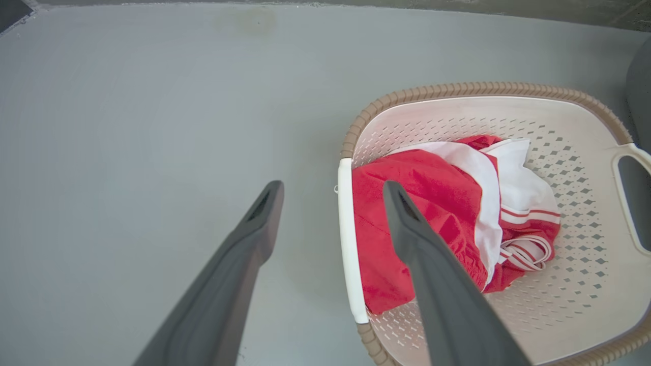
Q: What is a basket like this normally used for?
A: Holding or carrying laundry.
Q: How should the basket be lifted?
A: By its handles, keeping it level.
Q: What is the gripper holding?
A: The gripper is open and does not appear to be holding anything.
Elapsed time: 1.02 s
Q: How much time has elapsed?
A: The elapsed time is 1.02 s.
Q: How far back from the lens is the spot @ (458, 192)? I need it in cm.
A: 23.8
